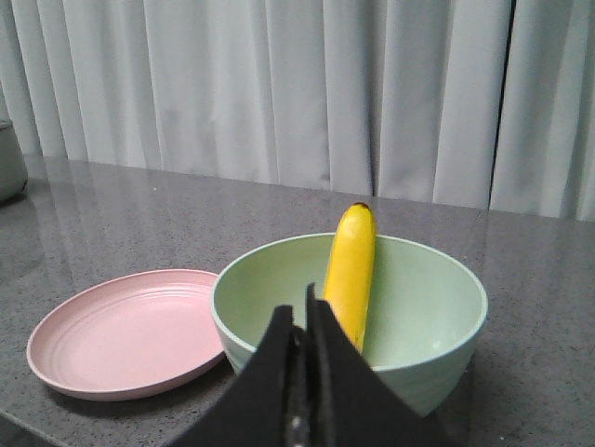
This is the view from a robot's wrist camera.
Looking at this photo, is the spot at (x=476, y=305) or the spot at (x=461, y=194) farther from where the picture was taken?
The spot at (x=461, y=194)
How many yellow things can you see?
Just one
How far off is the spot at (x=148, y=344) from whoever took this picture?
Approx. 17 inches
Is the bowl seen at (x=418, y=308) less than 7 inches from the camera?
No
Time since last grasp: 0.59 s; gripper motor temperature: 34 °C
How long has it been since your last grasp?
0.59 s
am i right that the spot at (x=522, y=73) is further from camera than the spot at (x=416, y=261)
Yes
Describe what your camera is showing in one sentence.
A pale green bowl with a long yellow object in it sits beside a pink plate on a dark surface, with a light grey curtain behind.
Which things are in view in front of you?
A pale green bowl, a long yellow object, a pink plate, a light grey curtain and part of a dark grey object at the left edge.
